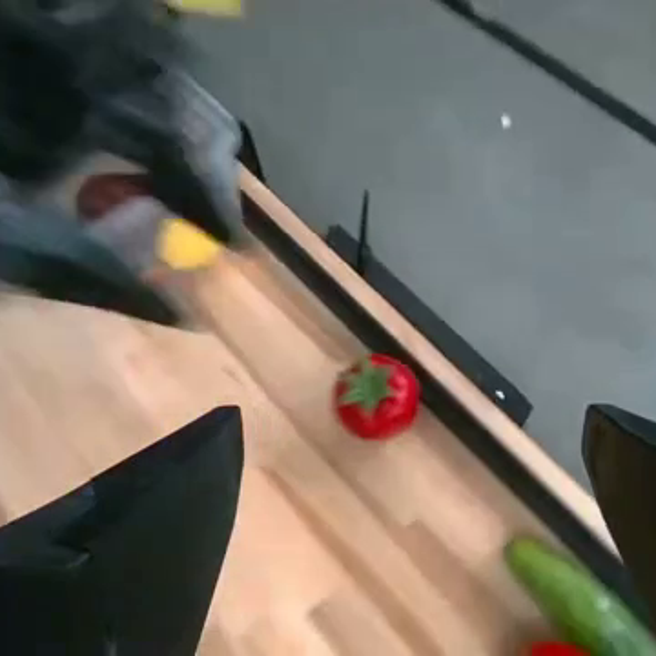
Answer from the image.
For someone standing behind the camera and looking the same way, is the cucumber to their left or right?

right

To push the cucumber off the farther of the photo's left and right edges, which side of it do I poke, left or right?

right

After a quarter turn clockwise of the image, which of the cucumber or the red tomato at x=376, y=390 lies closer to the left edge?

the cucumber

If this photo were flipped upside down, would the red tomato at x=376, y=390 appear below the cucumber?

yes

